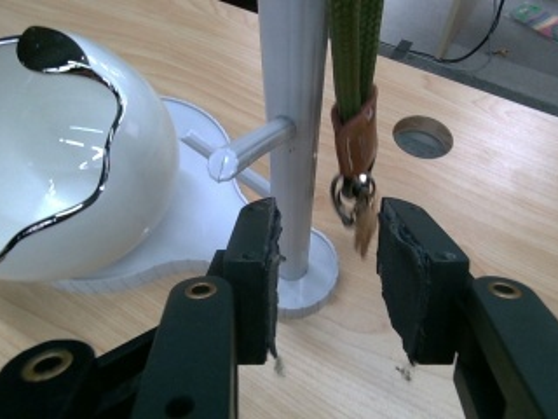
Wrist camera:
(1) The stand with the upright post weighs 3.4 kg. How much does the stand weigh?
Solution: The stand weighs 3.4 kg.
(2) Please report the distance between the lens and the surface at (306, 70). Measure in centimeters. Write numbers in words.
Solution: eleven centimetres
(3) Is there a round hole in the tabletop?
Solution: Yes, there is a round hole in the tabletop.
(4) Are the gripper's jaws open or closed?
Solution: Open
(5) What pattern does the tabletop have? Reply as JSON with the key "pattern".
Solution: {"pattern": "wood grain"}
(6) Is the post at (293, 131) in excess of 10 centimetres from the lens? (Y/N)
Solution: Y
